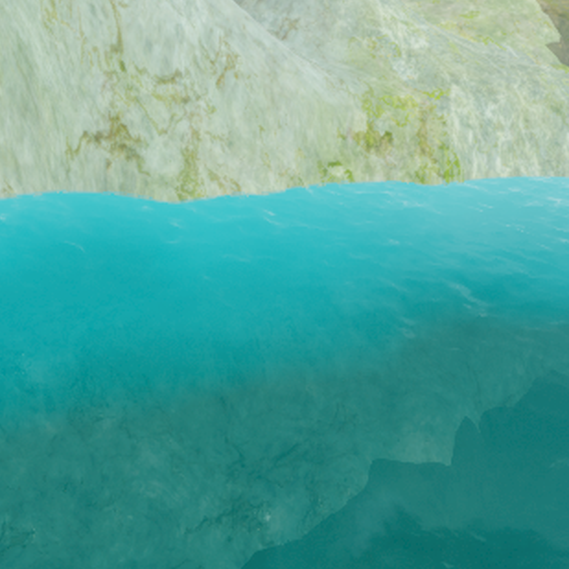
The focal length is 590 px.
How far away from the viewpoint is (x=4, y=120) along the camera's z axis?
21111 mm

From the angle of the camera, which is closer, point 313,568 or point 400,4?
point 313,568

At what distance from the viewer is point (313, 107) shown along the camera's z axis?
1029 inches

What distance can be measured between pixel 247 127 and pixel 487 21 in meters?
24.7

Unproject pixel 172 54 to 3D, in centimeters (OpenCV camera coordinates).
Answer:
(-392, -801, 2384)

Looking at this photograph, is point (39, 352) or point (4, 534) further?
point (39, 352)

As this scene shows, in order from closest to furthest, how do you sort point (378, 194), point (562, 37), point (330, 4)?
point (378, 194), point (330, 4), point (562, 37)

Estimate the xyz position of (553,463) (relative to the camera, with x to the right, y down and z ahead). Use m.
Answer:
(11.13, 7.34, 22.56)

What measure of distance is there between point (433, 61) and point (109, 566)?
1074 inches

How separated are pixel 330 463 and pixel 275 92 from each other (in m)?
14.8

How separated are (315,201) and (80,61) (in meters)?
9.40

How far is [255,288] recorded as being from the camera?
21782 millimetres

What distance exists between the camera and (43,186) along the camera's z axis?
2192 centimetres

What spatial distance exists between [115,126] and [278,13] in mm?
12730

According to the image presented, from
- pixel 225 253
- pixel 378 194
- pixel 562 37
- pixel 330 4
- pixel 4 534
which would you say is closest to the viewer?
pixel 4 534

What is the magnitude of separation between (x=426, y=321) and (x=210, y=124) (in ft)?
37.4

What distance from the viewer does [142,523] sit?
17.0 m

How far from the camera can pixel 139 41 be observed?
23.4 metres

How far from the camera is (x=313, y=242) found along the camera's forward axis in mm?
23338

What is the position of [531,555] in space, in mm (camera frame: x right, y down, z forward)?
(8957, 9758, 19261)

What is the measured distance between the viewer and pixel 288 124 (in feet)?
83.6

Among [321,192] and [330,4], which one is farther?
[330,4]

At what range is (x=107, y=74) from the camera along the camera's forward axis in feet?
74.6
